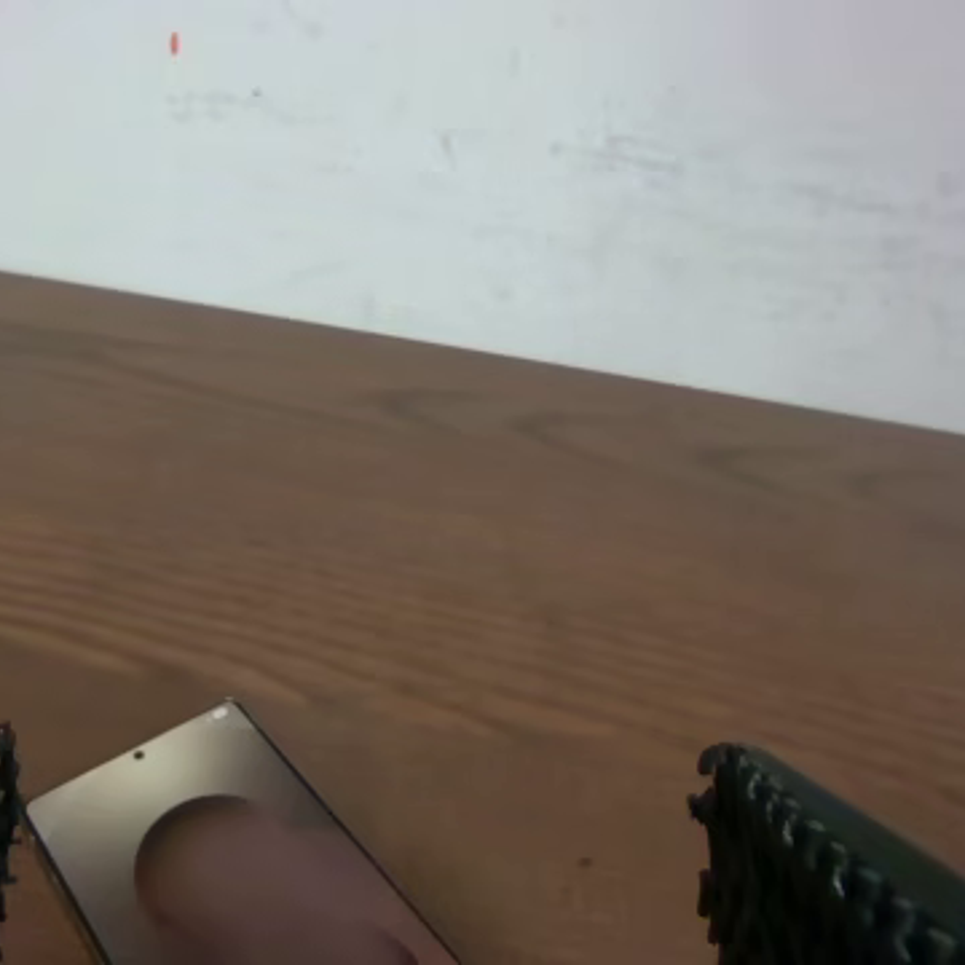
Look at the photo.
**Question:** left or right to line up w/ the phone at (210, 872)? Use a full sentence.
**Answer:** In this image, the phone at (210, 872) sits on the gripper's left.

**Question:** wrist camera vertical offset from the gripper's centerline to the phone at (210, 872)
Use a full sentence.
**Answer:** The gripper's vertical error to the phone at (210, 872), expressed in its own frame, is 14.2cm down.

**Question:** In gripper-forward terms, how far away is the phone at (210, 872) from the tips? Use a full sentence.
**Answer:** For the fingertips to be even with the phone at (210, 872), the arm must advance 10.7cm.

